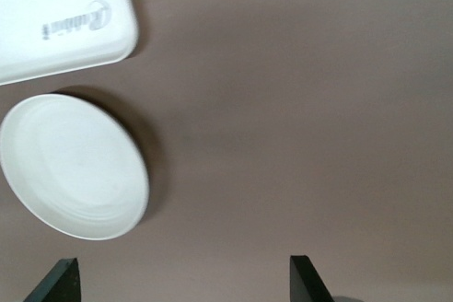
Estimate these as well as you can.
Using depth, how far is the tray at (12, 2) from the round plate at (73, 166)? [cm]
About 19.9 cm
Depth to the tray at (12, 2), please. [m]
About 0.379 m
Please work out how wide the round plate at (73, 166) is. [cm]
About 20.0 cm
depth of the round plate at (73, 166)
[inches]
About 17.7 in
